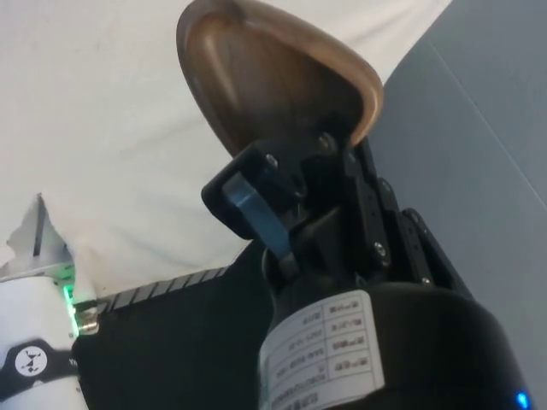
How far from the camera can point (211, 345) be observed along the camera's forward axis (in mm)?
1165

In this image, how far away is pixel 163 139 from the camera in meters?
0.591

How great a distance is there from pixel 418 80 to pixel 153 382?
93.4 cm

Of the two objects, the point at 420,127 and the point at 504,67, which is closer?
the point at 504,67

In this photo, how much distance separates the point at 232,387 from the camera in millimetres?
1162

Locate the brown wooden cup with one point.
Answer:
[266,77]

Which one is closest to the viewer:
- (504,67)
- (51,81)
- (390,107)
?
(51,81)

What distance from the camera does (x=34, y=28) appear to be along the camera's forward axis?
1.271 ft

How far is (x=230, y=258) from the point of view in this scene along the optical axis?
1.122m

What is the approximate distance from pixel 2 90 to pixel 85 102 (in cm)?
7.2

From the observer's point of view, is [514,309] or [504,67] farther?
[514,309]

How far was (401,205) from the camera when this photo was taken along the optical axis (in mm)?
1433

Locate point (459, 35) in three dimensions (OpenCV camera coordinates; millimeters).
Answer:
(416, -404, 1184)

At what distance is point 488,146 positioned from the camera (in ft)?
3.890

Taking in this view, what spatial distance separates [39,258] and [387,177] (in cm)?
99.2

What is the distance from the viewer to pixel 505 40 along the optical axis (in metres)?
1.096

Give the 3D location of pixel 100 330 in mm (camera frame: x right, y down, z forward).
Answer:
(-339, 225, 1015)

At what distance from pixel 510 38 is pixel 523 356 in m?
0.724
